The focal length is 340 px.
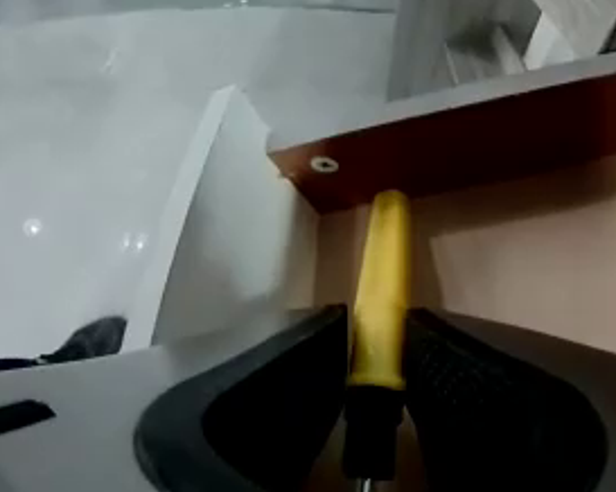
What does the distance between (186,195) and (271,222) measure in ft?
0.145

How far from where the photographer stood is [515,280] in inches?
5.02

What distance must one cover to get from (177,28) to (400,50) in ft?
2.018

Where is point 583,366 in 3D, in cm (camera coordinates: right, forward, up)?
(5.8, 6.2, -3.1)

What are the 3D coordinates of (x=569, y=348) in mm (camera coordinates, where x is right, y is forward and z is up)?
(61, 70, -29)

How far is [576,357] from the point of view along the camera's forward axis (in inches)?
2.59

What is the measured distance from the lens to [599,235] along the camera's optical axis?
113 mm

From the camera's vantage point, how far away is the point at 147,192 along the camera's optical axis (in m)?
0.819

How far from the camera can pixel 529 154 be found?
0.122 m

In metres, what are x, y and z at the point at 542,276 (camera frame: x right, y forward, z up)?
(0.094, 0.122, -0.018)

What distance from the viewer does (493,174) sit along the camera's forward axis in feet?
0.449

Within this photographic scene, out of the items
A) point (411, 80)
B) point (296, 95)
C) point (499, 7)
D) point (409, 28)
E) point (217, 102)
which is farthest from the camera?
point (296, 95)

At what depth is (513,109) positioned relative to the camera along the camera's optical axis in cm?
10.1

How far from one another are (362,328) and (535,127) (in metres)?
0.100

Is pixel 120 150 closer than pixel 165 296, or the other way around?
pixel 165 296

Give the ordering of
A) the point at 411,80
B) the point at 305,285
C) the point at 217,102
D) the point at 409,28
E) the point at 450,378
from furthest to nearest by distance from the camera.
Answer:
the point at 411,80 → the point at 409,28 → the point at 305,285 → the point at 217,102 → the point at 450,378

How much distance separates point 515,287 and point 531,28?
0.779 m

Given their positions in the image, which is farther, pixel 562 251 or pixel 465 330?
pixel 562 251

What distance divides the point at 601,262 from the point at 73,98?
1.322 meters

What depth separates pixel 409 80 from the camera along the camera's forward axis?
793 mm

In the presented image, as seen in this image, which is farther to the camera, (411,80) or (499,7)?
(411,80)

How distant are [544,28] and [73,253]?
1225 mm

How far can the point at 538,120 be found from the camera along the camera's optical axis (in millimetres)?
104
